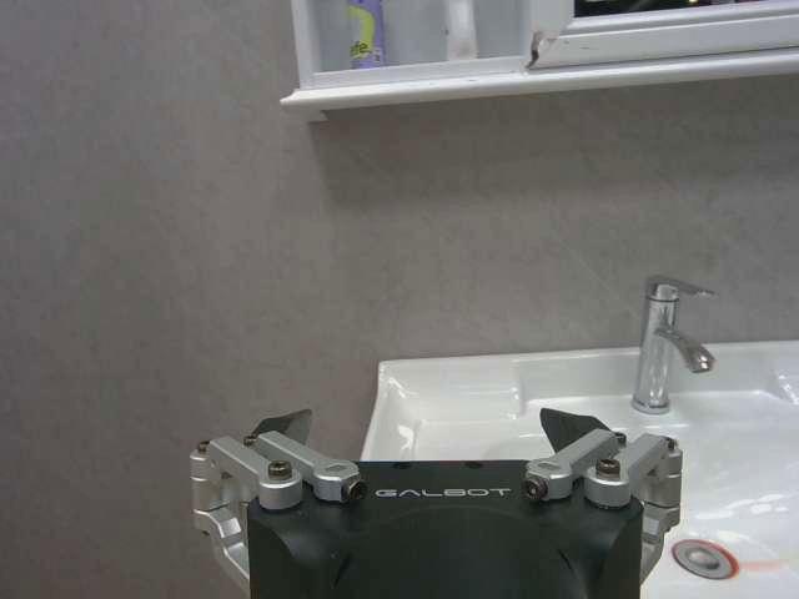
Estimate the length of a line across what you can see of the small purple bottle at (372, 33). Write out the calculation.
True size ≈ 3.8 cm
Opposite edges: (352, 34), (383, 33)
Size in the image = sqrt((383 - 352)^2 + (34 - 33)^2) = 31 px
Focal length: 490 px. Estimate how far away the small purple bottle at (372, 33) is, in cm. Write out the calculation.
Depth = focal length * true size / size in the image = 490 * 3.8 / 31 = 60.1 cm
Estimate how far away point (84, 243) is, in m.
0.746
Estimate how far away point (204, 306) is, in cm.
76.1
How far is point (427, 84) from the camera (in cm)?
56.4
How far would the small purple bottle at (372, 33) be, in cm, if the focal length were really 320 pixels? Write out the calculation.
Depth = focal length * true size / size in the image = 320 * 3.8 / 31 = 39.2 cm
